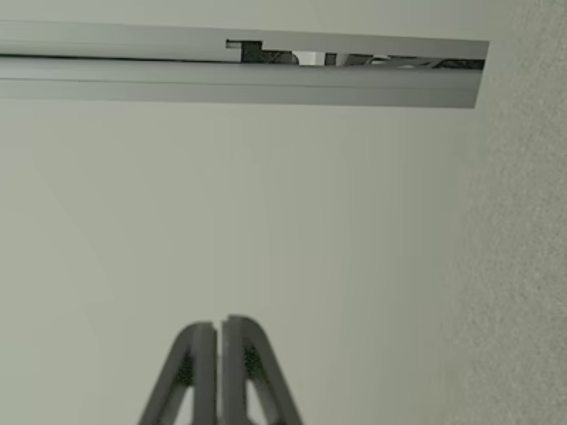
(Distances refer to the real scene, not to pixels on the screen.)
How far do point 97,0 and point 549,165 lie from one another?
12.39 inches

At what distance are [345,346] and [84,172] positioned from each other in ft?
0.94

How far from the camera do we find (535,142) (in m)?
0.32

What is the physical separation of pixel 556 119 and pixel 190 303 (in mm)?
362

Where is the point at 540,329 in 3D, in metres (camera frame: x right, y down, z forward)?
(0.104, 0.048, 0.298)

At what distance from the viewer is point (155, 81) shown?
494mm

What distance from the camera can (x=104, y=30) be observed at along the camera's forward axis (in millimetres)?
477

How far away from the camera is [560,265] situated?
28.5 centimetres

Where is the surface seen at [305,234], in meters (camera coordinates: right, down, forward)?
(0.017, 0.018, 0.568)

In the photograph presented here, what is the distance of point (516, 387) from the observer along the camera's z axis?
31.4 cm

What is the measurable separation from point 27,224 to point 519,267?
0.37 meters

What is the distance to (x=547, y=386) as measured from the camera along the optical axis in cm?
28.6

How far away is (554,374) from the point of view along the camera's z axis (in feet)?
0.93

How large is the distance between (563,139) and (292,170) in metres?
0.27

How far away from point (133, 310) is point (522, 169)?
0.36 meters

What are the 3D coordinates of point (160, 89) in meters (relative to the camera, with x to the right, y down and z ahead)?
(-0.088, -0.088, 0.498)

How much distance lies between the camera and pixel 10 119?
49.8 cm

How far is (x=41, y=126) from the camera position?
1.651ft
